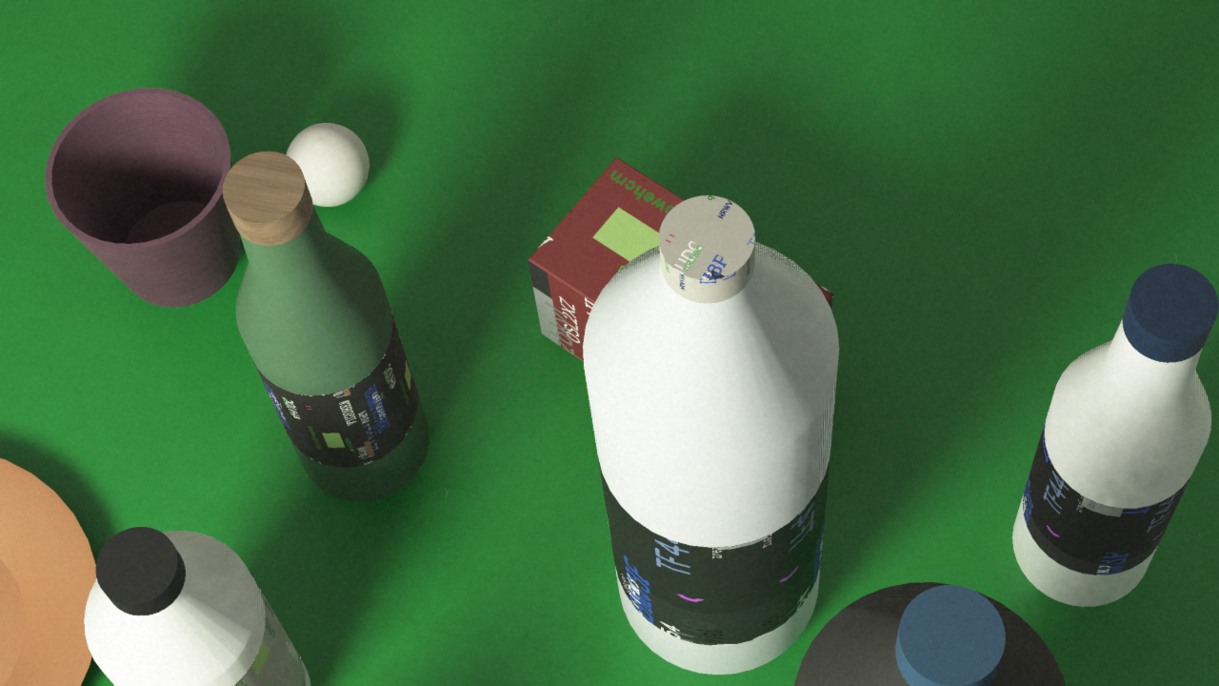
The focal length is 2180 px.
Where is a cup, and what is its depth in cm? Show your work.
Pixel: (149, 193)
Endpoints: (96, 255), (221, 126)
Size in the image = sqrt((221 - 96)**2 + (255 - 126)**2) = 180 px
Actual size ~ 8.1 cm
Depth = focal length * actual size / size in the image = 2180 * 8.1 / 180 = 98.1 cm
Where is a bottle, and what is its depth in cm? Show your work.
Pixel: (184, 615)
Endpoints: (86, 606), (269, 606)
Size in the image = 269 - 86 = 183 px
Actual size ~ 7.0 cm
Depth = focal length * actual size / size in the image = 2180 * 7.0 / 183 = 83.4 cm
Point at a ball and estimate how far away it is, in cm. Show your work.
Pixel: (330, 163)
Endpoints: (312, 126), (352, 198)
Size in the image = sqrt((352 - 312)**2 + (198 - 126)**2) = 82 px
Actual size ~ 3.9 cm
Depth = focal length * actual size / size in the image = 2180 * 3.9 / 82 = 103.7 cm
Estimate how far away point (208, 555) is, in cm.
83.2
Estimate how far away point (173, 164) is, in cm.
103.1
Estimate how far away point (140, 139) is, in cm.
101.5
